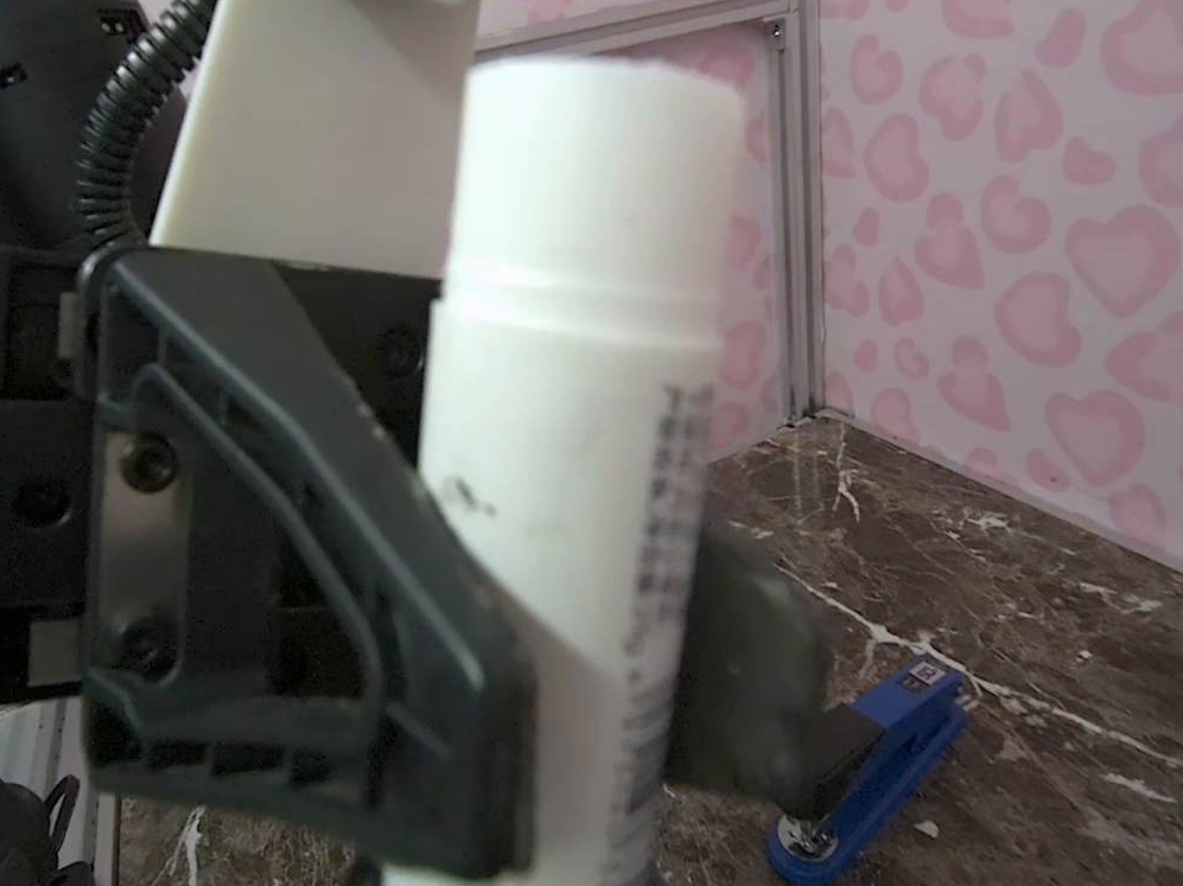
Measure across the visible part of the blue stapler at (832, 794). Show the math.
Physical size ≈ 14.7 cm
Endpoints: (773, 865), (943, 666)
Size in pixels = √((943 − 773)² + (865 − 666)²) = 262 px
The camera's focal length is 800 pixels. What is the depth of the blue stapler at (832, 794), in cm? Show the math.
Depth = focal length × physical size / size in pixels = 800 × 14.7 / 262 = 44.9 cm
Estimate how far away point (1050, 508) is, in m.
0.633
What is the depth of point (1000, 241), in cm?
64.8
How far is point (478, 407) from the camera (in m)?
0.063
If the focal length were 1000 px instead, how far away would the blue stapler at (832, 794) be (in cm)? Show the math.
Depth = focal length × physical size / size in pixels = 1000 × 14.7 / 262 = 56.1 cm
